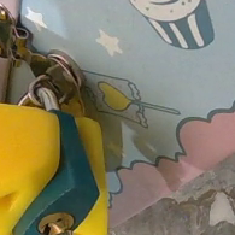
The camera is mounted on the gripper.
Between the point at (228, 127) and the small dark padlock @ (70, 175), the distance is 0.033 m.
The depth of the small dark padlock @ (70, 175) is 0.096 m.
The picture puts the point at (58, 74) at a depth of 0.116 m.
The z-distance from the camera to the point at (228, 127) is 0.085 m.
Judging by eye, the point at (39, 78) is 0.118 m from the camera.
From the lens, the point at (84, 153) is about 0.101 m away.
